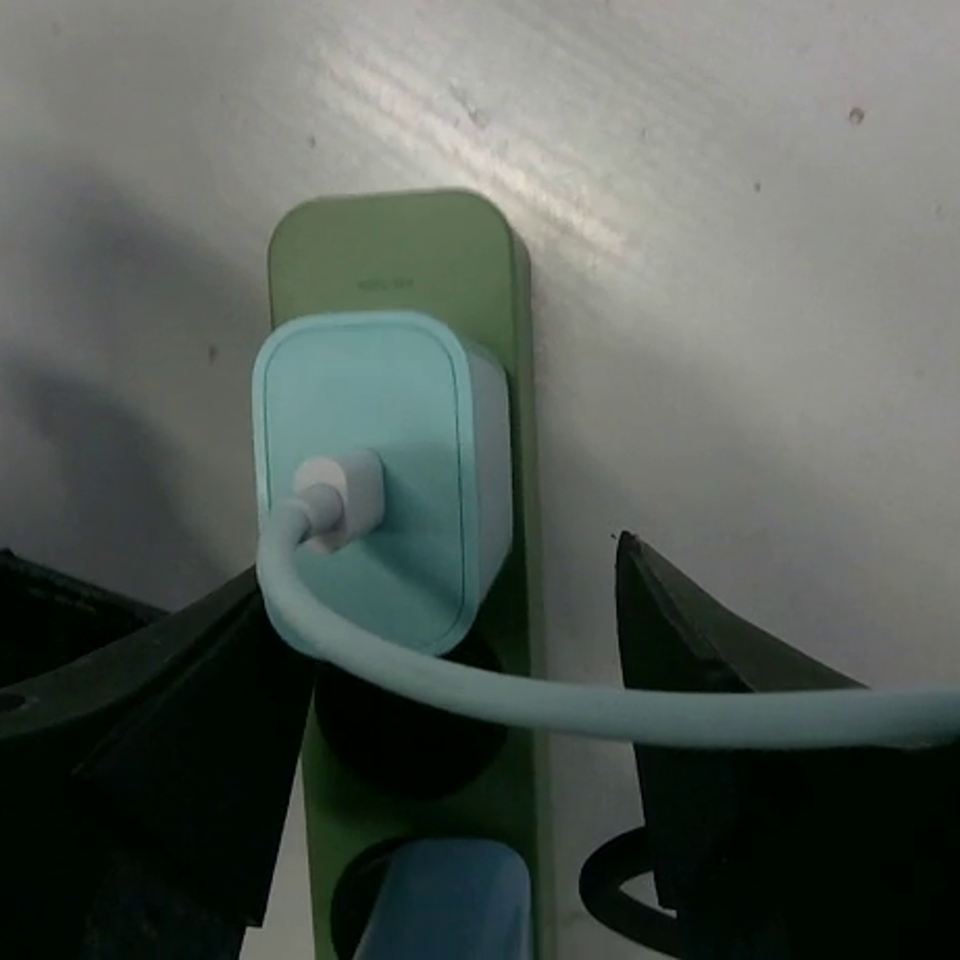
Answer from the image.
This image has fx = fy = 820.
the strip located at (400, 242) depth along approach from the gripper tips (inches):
1.6
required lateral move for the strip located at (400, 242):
left
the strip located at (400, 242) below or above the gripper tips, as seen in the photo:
above
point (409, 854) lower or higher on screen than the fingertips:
lower
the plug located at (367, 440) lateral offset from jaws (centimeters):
left: 1.0
